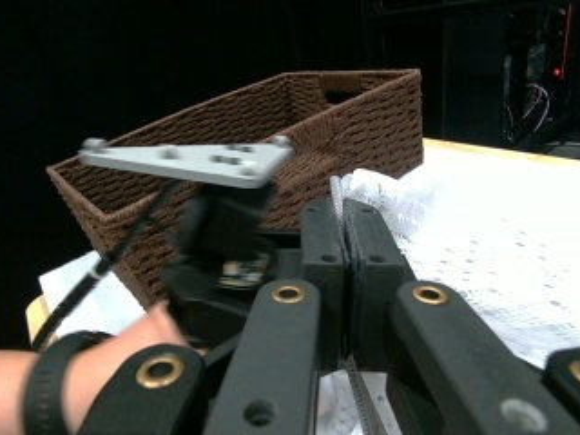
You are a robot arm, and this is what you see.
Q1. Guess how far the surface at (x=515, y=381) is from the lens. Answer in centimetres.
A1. 5.1 cm from the camera.

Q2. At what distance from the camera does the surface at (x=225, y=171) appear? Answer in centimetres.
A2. Roughly 15.9 cm from the viewpoint.

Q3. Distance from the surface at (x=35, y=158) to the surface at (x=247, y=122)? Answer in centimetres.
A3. roughly 71.9 cm

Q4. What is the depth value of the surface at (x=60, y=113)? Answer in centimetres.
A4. Maybe 103.4 cm.

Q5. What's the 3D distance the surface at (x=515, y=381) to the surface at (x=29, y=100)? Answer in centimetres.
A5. About 120.0 cm.

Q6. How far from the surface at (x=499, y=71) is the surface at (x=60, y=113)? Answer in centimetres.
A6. Best guess: 145.5 cm.

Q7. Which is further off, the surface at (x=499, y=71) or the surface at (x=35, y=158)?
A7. The farther one is the surface at (x=499, y=71).

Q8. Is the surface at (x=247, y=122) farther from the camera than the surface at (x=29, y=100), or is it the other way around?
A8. The surface at (x=29, y=100) sits farther back.

